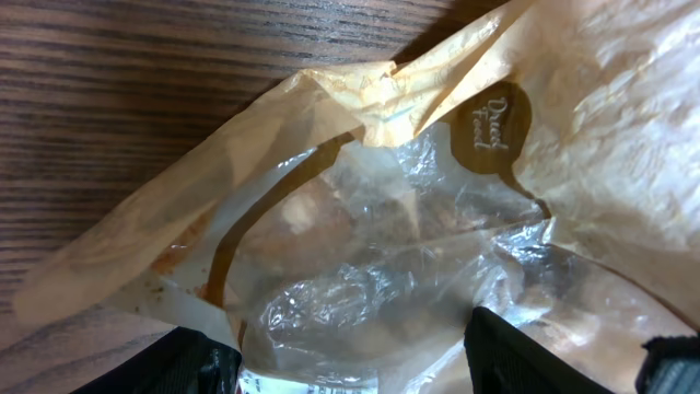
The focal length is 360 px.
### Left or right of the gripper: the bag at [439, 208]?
Right

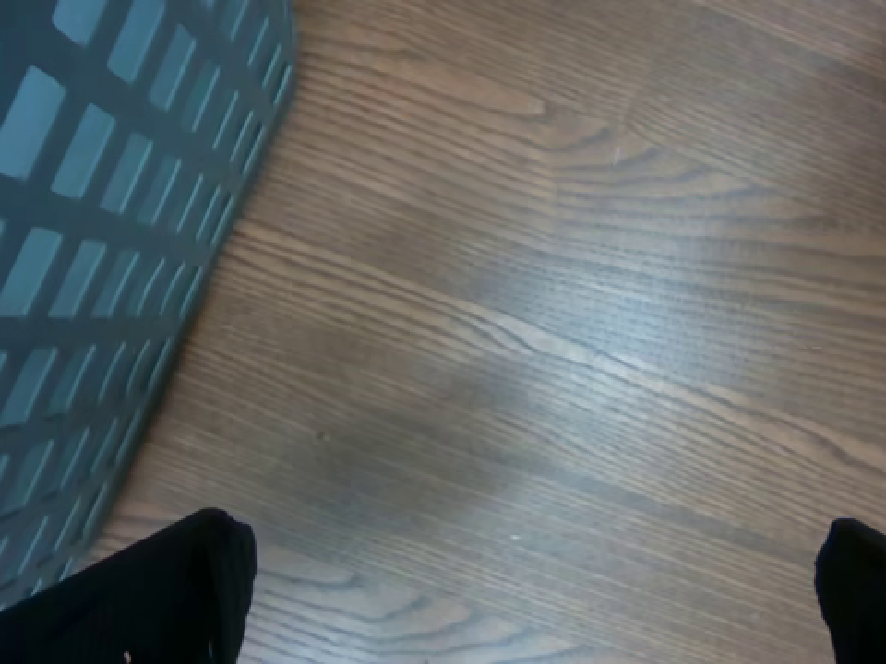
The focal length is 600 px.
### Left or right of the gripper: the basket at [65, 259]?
Left

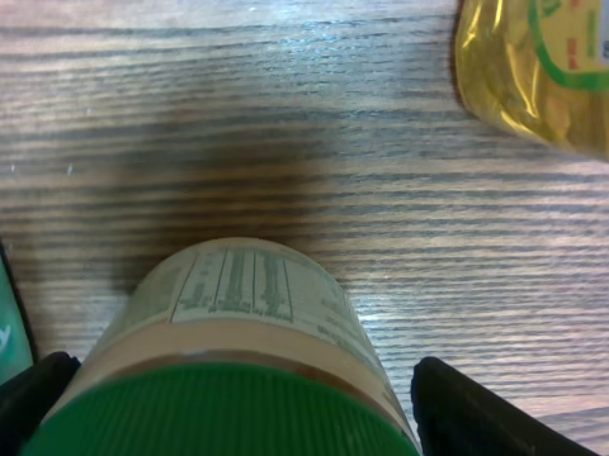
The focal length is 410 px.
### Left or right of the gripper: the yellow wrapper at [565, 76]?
Right

